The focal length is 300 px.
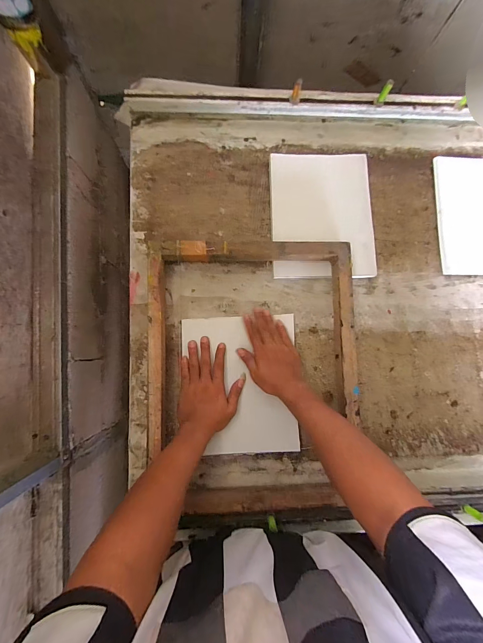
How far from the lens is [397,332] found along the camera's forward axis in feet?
2.06

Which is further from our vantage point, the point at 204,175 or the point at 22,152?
the point at 22,152

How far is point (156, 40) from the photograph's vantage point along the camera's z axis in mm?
864

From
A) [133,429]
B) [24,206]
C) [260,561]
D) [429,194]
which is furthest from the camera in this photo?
[24,206]

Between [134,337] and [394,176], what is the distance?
2.152 ft

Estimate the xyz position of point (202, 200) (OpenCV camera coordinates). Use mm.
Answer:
(-83, -261, 638)

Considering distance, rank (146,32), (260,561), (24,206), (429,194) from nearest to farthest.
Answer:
(260,561)
(429,194)
(24,206)
(146,32)

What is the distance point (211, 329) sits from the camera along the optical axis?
1.957 ft

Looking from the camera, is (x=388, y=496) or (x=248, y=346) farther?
(x=248, y=346)

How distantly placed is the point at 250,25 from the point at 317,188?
0.56m

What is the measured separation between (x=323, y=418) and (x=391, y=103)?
66.5 centimetres

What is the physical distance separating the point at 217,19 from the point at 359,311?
86.2cm

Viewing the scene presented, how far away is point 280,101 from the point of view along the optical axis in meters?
0.62

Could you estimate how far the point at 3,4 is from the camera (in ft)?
2.13

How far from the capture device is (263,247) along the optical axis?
578 mm

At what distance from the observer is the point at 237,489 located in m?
0.55

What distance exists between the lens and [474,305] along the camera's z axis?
63.1 cm

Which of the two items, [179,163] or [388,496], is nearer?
[388,496]

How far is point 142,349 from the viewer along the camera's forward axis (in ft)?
1.98

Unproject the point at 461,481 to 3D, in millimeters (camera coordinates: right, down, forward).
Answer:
(445, 324, 599)

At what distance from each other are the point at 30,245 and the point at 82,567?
74.6 centimetres

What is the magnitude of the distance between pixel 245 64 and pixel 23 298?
925 millimetres

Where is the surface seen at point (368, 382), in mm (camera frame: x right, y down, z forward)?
(263, 127, 615)
